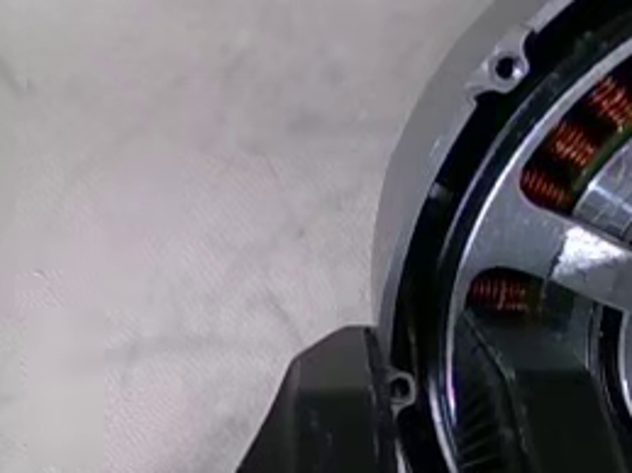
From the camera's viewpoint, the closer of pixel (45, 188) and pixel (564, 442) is pixel (564, 442).
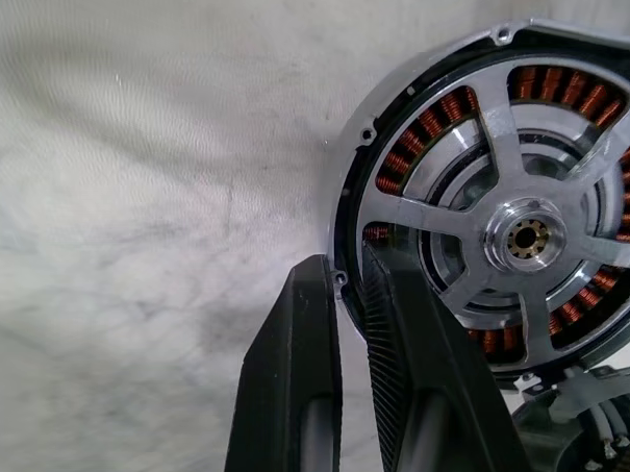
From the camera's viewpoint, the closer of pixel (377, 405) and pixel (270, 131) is pixel (377, 405).
